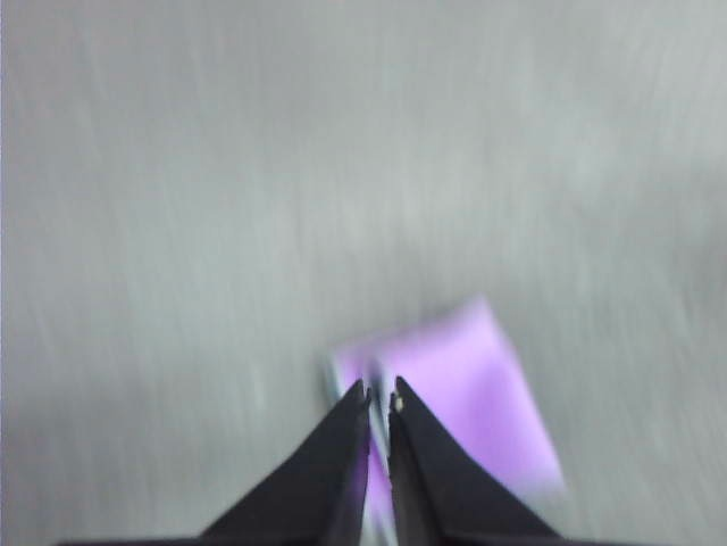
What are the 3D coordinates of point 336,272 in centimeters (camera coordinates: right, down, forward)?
(-3.4, 0.0, 42.8)

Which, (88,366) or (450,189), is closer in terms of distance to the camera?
(88,366)

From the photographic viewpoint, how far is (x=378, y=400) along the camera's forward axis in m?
0.367

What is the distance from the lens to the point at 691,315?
0.481 metres

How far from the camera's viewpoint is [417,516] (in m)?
0.081

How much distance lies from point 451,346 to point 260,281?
0.157m

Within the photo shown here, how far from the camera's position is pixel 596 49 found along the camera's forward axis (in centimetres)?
71.1

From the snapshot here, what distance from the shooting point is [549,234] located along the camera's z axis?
1.651 feet

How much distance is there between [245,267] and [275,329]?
60 millimetres

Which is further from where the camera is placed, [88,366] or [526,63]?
[526,63]

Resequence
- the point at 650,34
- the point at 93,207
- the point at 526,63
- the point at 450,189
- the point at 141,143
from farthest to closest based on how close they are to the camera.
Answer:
the point at 650,34, the point at 526,63, the point at 450,189, the point at 141,143, the point at 93,207

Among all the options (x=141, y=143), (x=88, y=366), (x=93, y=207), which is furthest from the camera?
(x=141, y=143)

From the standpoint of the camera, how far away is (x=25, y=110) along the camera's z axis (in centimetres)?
45.7

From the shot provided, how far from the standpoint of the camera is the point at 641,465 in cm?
38.3

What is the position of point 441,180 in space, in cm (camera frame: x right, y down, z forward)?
(6.3, -9.2, 51.8)

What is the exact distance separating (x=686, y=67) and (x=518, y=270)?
482 millimetres

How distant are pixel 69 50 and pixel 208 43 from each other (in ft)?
0.439

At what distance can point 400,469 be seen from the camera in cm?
9.7

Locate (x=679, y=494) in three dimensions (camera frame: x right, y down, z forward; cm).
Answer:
(22.0, 16.2, 37.8)

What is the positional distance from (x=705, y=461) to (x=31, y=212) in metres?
0.553

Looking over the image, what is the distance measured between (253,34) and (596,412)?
1.712 feet

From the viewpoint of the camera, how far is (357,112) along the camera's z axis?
55.2 cm

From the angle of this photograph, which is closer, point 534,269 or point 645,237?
point 534,269
